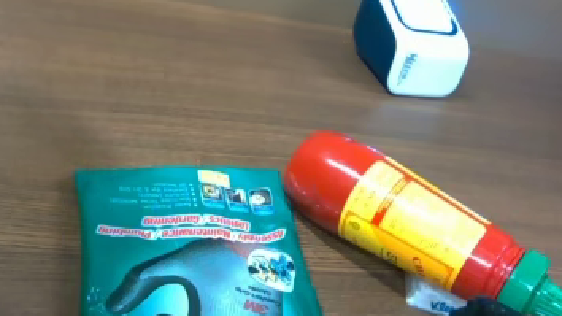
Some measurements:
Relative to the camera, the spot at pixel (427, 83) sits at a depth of 54.9 cm.
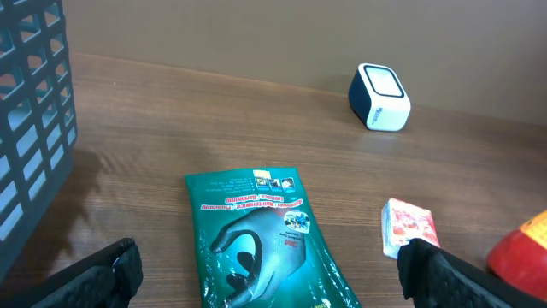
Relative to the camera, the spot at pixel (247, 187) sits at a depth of 31.8 cm.
